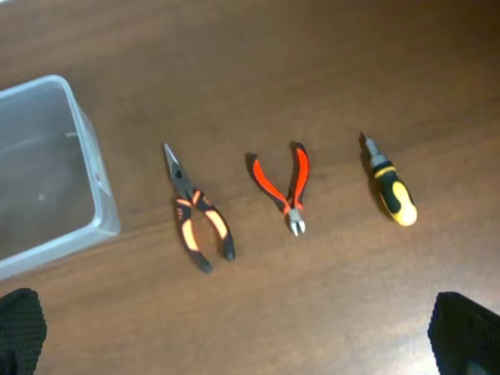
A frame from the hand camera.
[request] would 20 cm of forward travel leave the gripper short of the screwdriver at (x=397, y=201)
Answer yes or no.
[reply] yes
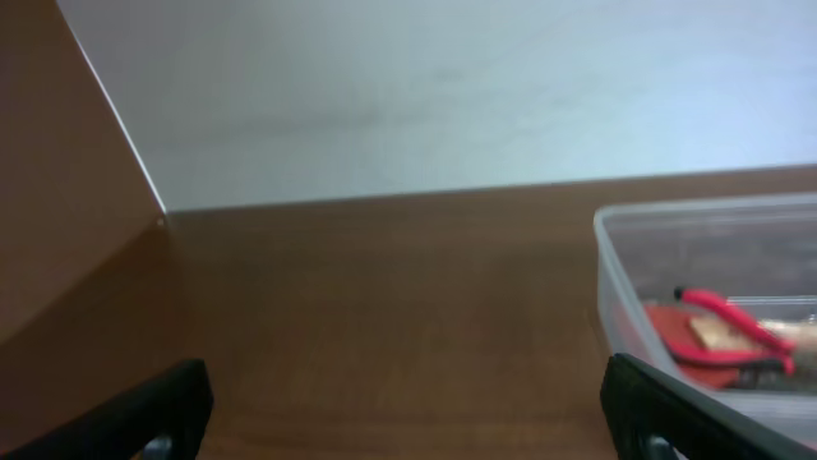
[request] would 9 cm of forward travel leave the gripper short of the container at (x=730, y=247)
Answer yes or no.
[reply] yes
